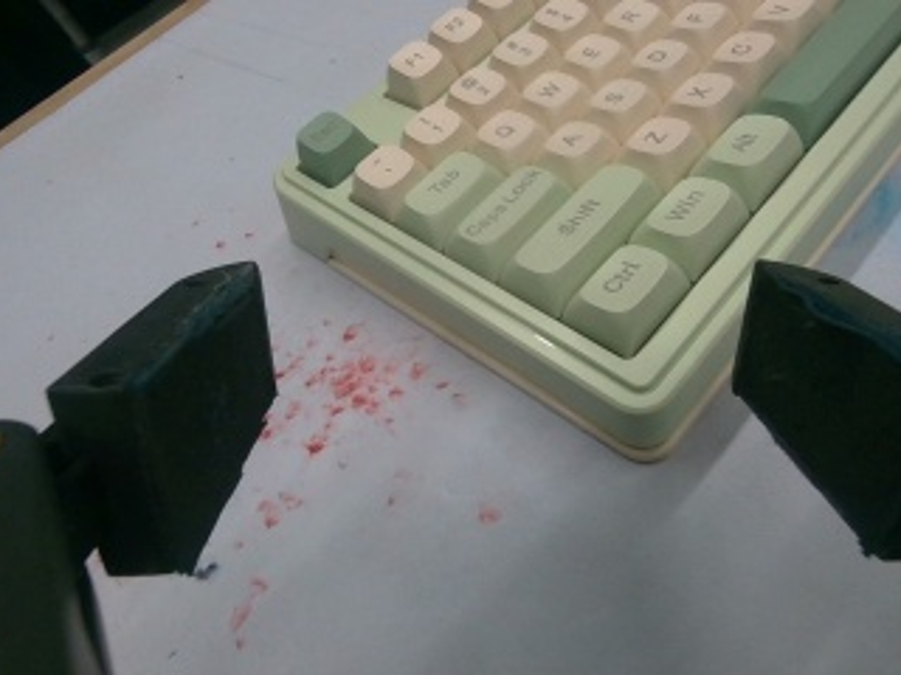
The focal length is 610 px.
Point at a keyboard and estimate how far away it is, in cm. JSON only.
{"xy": [595, 147], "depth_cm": 15.1}
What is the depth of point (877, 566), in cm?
10.8
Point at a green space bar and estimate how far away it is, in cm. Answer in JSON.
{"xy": [817, 80], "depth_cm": 14.4}
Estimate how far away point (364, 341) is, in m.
0.177
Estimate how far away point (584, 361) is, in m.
0.126
